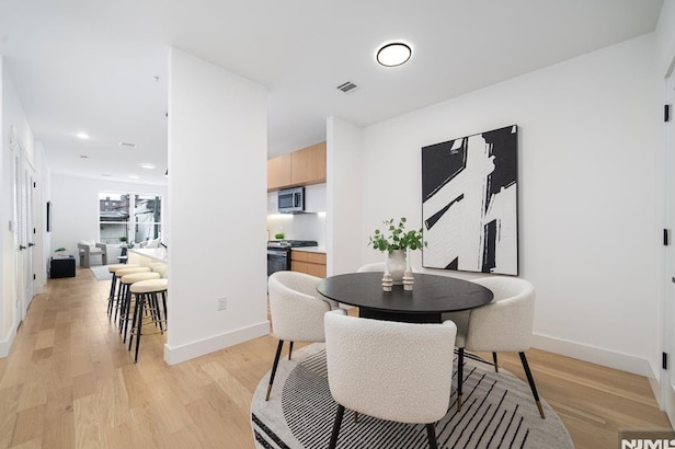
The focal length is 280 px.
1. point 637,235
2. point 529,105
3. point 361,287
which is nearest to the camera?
point 361,287

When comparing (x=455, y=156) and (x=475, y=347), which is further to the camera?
(x=455, y=156)

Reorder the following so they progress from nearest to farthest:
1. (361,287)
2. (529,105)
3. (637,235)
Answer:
(361,287)
(637,235)
(529,105)

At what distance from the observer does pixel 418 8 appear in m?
1.99

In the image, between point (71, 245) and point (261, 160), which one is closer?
point (261, 160)

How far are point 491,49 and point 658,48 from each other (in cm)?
112

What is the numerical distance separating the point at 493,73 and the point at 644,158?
56.4 inches

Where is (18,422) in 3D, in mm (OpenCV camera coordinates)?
(-1886, 1169, 1650)

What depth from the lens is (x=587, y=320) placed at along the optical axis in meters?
2.45

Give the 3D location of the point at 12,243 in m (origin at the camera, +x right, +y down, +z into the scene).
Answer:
(-3.40, 0.20, 2.95)

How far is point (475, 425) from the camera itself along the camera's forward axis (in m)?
1.64

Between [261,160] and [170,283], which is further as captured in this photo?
[261,160]

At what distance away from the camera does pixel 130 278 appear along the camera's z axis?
10.3 ft

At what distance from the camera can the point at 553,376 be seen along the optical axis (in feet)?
7.20

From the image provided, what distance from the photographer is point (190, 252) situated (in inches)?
98.4

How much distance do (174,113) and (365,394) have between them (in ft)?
8.47

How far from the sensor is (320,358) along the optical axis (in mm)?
2469

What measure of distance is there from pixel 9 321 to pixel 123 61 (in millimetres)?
2722

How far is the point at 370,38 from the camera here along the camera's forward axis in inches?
90.7

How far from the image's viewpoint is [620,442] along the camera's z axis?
1497mm

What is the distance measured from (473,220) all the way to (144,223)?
35.6ft

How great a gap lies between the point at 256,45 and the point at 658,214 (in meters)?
3.42

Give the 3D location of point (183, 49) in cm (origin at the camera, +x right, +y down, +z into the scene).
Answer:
(-133, -150, 245)
